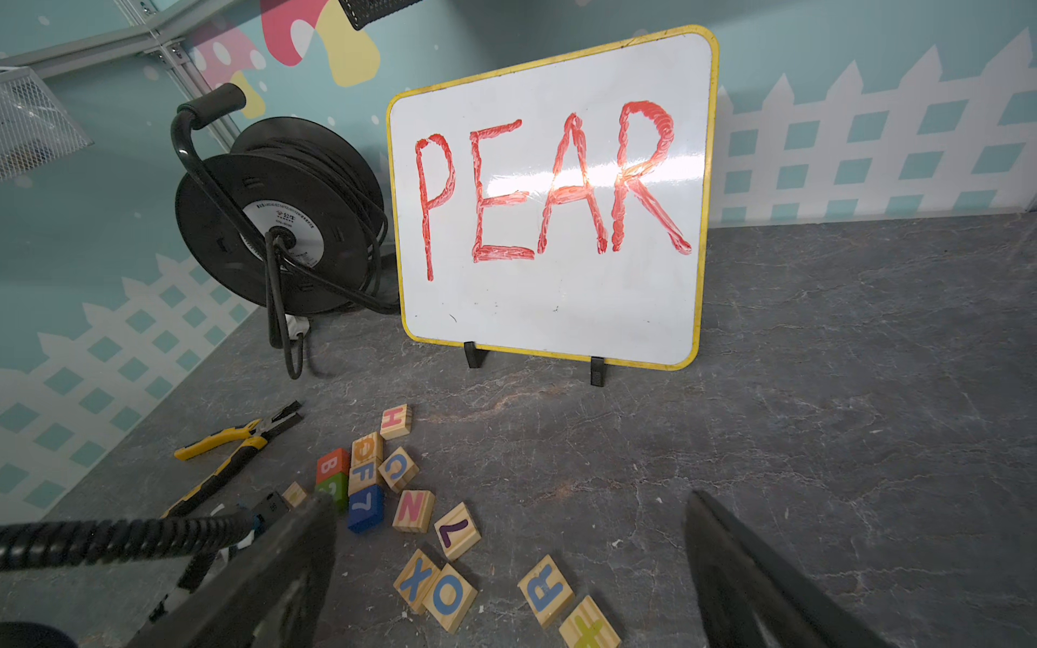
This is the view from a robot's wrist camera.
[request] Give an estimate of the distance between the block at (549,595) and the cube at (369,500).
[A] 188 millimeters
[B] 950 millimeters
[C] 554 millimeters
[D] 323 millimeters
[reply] [A]
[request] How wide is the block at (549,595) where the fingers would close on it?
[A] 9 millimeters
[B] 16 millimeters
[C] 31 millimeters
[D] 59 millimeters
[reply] [C]
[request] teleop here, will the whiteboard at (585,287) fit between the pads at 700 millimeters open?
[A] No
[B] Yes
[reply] [B]
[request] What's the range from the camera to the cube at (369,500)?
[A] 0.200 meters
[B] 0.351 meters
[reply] [B]
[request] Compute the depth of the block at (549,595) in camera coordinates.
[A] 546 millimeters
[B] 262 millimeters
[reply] [B]
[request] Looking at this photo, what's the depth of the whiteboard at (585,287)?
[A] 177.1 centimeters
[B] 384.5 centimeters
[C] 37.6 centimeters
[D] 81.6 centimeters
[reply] [C]
